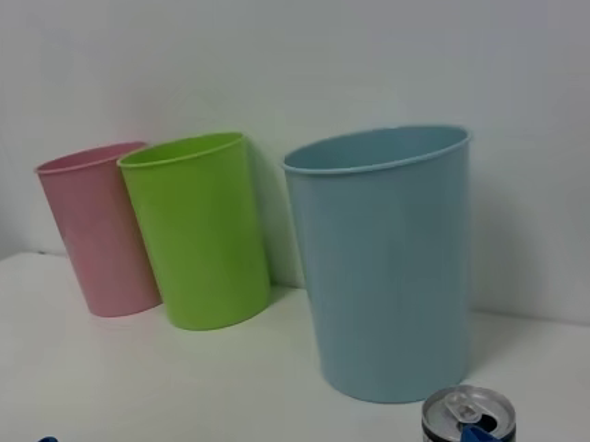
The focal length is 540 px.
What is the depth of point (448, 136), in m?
0.48
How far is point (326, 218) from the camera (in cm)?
43.6
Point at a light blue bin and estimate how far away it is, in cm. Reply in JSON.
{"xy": [385, 241], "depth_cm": 42.7}
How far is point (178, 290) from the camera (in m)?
0.69
